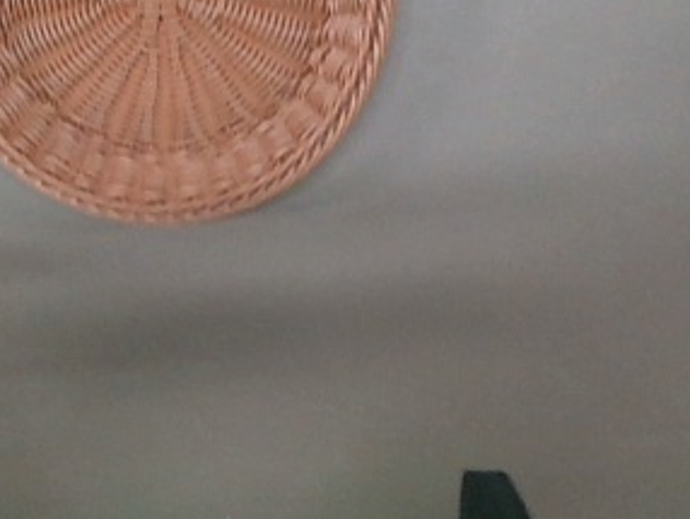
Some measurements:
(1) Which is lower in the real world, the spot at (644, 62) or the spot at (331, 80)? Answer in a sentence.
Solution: The spot at (644, 62) is lower.
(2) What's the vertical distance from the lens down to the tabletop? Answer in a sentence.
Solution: It's 63.3 cm up.
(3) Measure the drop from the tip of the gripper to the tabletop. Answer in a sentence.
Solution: The drop is 48.7 cm.
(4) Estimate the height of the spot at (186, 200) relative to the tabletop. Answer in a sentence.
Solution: It's 4.2 cm up.
